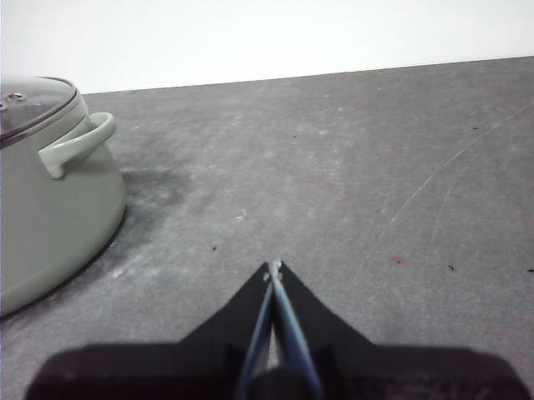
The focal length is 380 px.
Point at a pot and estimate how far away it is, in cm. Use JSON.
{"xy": [50, 217], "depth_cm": 28.7}
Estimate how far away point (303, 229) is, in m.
0.345
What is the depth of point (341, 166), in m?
0.430
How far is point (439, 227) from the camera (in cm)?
31.9
